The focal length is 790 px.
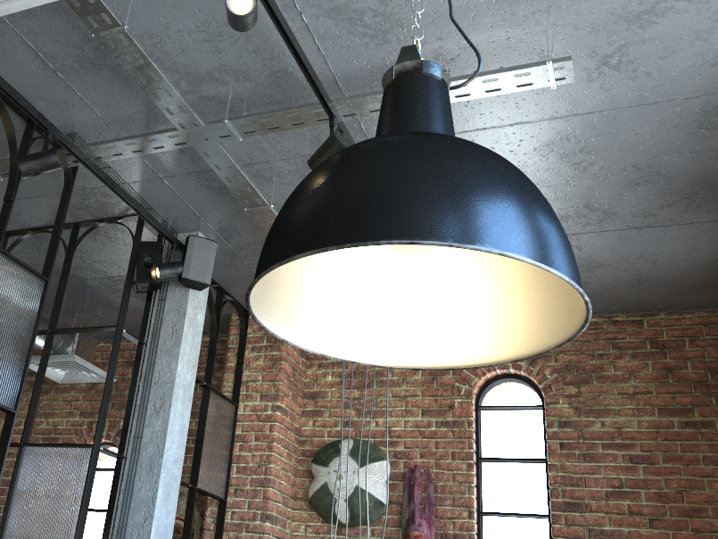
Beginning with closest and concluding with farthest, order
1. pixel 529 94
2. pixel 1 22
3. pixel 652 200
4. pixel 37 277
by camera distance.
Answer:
1. pixel 1 22
2. pixel 529 94
3. pixel 37 277
4. pixel 652 200

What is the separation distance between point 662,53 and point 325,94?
1.17 meters

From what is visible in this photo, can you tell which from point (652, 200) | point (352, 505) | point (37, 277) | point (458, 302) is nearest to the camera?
point (458, 302)

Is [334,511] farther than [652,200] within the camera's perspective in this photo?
Yes

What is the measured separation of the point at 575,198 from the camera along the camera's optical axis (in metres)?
3.77

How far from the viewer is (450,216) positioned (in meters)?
1.07

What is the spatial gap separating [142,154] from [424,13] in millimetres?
1358

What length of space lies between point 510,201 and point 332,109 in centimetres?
190

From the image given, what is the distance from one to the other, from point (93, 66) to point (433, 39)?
1322mm

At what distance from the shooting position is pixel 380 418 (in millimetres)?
5114

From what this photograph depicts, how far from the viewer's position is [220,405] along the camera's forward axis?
4834 millimetres

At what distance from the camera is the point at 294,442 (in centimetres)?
513

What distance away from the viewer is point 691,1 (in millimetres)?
2632

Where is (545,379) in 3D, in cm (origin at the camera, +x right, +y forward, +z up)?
(109, 490, -65)

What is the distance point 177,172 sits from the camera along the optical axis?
3.69m

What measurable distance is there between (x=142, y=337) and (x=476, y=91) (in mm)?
2211

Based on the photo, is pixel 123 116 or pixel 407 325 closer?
pixel 407 325

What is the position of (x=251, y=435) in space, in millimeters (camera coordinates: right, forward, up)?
(-674, 4921, -1035)

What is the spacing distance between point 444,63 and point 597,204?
1.26 metres

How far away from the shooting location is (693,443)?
14.9 ft

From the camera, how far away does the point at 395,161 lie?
1.13 m

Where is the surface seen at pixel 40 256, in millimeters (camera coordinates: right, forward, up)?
(-1967, 4664, 76)

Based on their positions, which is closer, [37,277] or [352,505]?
[37,277]
